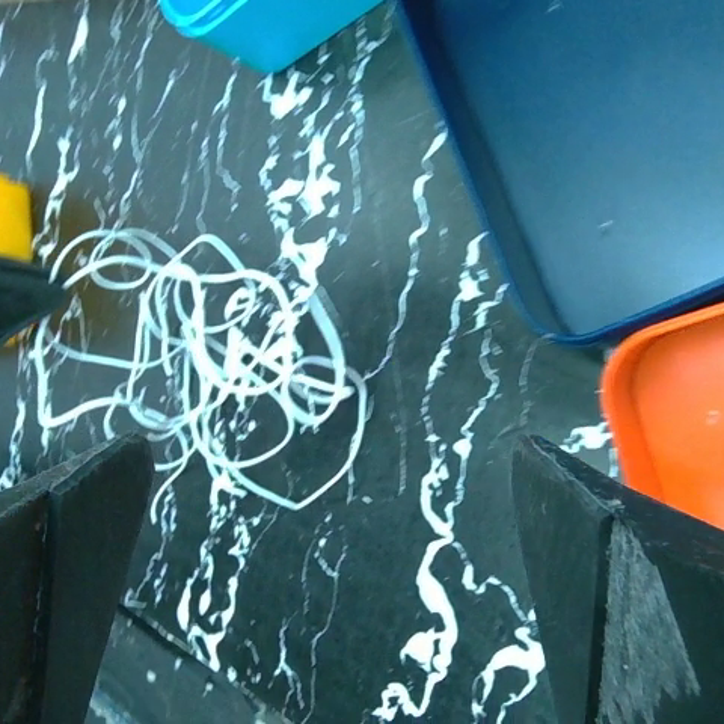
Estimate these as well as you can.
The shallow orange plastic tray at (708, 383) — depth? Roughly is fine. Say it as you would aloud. two hundred thirty-four millimetres
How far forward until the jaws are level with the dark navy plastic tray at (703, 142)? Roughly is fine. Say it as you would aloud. one hundred twenty-eight millimetres
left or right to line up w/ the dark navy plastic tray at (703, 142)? right
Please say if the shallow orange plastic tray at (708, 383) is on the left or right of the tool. right
